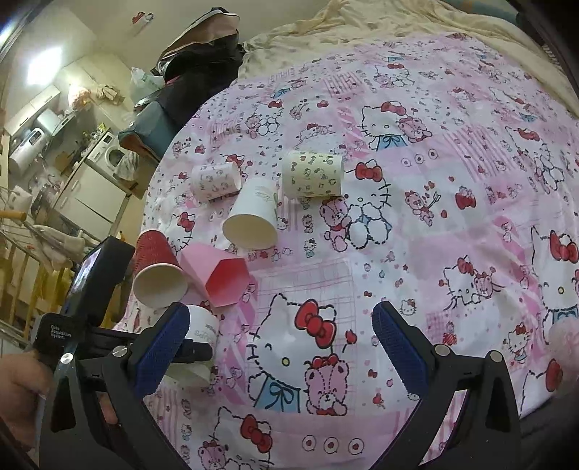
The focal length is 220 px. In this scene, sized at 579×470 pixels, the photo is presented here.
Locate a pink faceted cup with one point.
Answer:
(217, 275)

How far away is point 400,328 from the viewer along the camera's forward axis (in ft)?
0.262

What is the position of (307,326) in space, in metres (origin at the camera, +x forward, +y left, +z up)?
(0.219, -0.028, -0.089)

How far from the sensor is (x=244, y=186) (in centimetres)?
30.2

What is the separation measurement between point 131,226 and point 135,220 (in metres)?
0.082

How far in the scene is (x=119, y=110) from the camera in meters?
2.115

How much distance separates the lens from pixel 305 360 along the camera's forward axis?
199 mm

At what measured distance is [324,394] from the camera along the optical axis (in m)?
0.172

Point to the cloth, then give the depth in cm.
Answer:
(434,217), 21.3 cm

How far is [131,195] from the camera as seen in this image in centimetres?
231.3

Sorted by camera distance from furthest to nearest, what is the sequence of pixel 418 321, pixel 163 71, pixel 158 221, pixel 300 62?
pixel 163 71 → pixel 300 62 → pixel 158 221 → pixel 418 321

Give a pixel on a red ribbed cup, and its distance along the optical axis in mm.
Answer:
(156,271), 278 mm

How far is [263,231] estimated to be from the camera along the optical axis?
0.893 ft

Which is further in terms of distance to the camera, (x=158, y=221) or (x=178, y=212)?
(x=158, y=221)

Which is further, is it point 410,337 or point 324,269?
point 324,269

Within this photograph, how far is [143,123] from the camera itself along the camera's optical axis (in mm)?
490

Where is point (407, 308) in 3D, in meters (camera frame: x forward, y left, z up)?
(0.184, -0.123, -0.066)

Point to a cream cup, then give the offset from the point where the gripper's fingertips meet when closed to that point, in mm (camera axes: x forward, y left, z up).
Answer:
(253,217), offset (126, 32, 63)

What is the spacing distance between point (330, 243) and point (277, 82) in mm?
636

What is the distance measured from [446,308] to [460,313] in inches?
0.67

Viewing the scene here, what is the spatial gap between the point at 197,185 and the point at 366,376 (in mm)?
362
